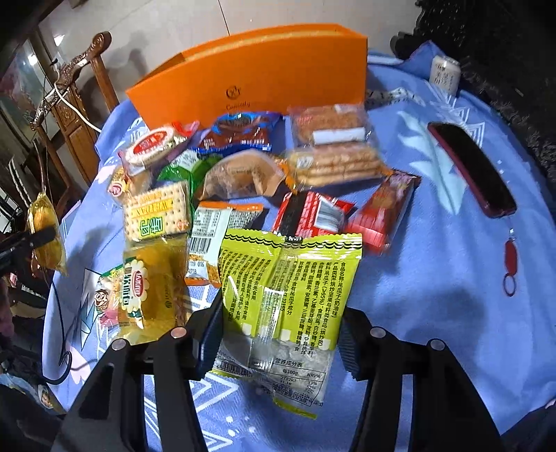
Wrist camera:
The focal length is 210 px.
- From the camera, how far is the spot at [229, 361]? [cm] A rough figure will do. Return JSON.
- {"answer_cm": 10}
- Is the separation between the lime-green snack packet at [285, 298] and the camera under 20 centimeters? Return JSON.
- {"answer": true}
